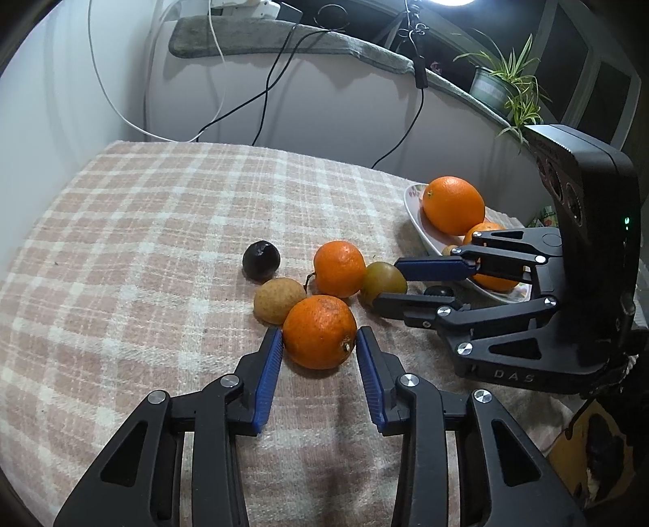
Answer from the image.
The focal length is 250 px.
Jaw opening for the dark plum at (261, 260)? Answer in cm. Approximately 2.4 cm
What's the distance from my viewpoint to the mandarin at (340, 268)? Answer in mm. Approximately 147 mm
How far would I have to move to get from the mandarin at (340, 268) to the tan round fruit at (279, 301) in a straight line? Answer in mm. Approximately 41 mm
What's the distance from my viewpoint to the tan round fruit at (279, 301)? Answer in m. Approximately 0.131 m
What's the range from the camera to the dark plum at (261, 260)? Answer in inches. Approximately 5.9 in
